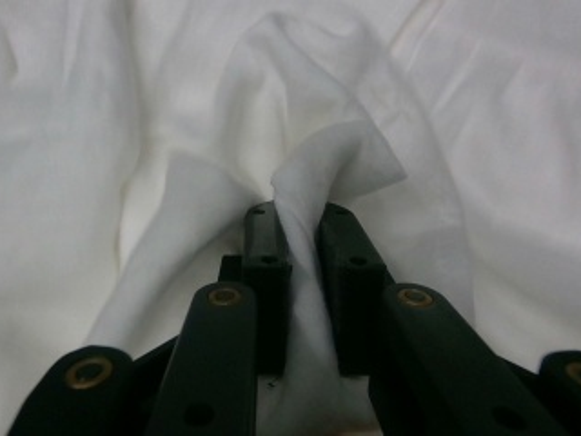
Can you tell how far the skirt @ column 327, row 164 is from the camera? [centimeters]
It's about 12.1 centimeters away.
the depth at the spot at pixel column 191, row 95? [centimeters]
Roughly 17.3 centimeters.
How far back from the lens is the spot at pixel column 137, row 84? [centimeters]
17.8 centimeters, roughly.
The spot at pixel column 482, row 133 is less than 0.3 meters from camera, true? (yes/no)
Yes.
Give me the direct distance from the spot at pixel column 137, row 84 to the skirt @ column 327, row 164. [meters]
I'd say 0.110 meters.
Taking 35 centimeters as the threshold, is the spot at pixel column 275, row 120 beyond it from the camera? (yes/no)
No.
